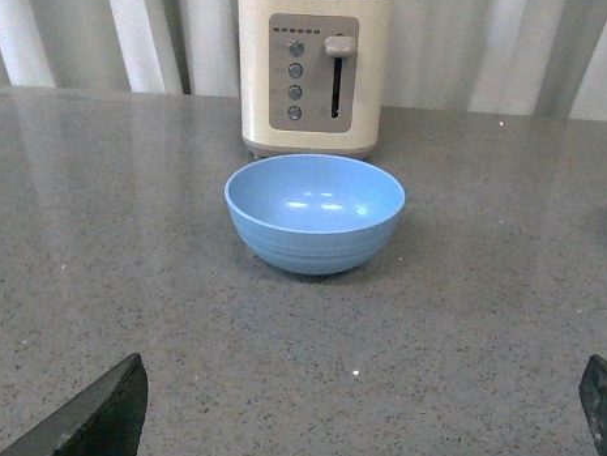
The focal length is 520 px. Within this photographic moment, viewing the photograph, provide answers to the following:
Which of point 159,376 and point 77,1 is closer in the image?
point 159,376

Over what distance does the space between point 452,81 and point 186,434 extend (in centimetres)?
66.5

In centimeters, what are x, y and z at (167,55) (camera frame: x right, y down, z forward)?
(-20.1, -25.4, 79.0)

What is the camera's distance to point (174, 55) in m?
0.803

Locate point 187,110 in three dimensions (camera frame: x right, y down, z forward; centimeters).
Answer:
(-16.2, -16.3, 74.2)

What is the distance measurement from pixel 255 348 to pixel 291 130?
0.951 feet

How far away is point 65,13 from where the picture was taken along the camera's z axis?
784 mm

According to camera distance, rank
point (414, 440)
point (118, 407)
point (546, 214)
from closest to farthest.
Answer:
1. point (118, 407)
2. point (414, 440)
3. point (546, 214)

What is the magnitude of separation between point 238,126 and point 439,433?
0.515 m

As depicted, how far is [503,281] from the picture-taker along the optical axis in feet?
1.281

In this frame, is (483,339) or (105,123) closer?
(483,339)

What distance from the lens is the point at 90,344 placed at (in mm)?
315

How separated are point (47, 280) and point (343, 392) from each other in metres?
0.232

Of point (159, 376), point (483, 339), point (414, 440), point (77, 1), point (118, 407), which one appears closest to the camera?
point (118, 407)

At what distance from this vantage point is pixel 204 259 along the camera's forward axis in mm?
403

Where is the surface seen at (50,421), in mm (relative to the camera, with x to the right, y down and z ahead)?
(-38, 29, 77)

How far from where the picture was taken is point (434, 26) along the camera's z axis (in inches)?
29.07

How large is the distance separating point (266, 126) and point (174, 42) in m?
0.346

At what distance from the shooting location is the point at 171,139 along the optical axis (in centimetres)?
64.1

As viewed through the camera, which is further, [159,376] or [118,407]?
[159,376]

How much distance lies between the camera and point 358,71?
516 mm

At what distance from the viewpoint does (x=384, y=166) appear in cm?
58.3

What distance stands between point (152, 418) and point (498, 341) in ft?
0.709
